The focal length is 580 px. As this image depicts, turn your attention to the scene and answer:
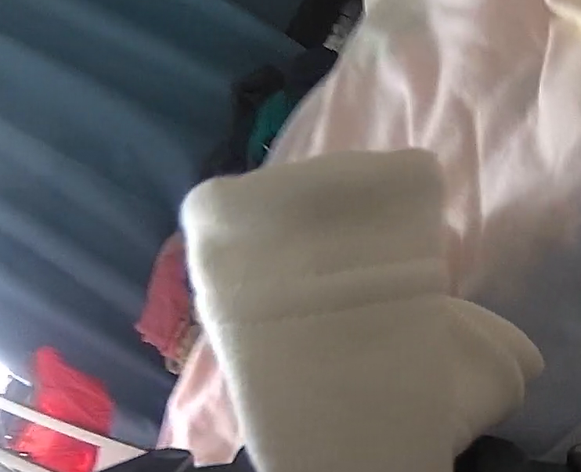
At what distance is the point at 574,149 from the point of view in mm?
216

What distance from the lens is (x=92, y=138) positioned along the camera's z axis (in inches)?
58.87

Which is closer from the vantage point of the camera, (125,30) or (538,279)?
(538,279)

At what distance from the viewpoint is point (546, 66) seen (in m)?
0.257

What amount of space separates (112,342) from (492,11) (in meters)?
1.426

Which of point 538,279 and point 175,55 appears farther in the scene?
point 175,55

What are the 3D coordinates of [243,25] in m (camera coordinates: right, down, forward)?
(-0.134, -0.555, 1.471)

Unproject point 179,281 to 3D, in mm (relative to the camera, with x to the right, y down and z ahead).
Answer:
(-261, 103, 1352)

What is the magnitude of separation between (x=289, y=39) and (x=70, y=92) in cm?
59.9

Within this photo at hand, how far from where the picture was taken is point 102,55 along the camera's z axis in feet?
4.770

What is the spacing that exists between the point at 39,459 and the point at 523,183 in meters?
1.260

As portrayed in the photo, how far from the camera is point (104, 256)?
1551mm

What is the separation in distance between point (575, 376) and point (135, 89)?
147.6cm

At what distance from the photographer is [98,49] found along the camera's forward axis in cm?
145.1

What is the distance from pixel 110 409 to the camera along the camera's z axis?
1235 mm

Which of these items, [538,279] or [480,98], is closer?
[538,279]

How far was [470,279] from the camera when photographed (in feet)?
0.796

